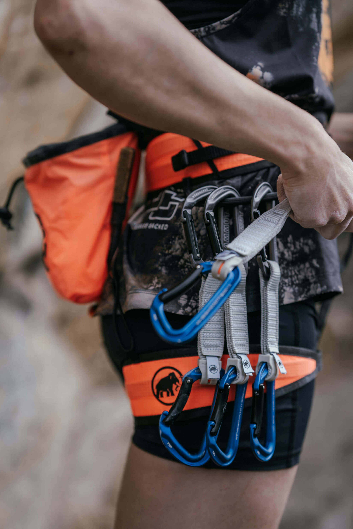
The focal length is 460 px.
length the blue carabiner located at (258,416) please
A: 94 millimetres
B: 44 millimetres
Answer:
A
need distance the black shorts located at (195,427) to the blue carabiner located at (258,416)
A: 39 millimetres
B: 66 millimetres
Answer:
B
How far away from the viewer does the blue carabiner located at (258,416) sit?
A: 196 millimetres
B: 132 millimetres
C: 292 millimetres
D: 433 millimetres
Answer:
D
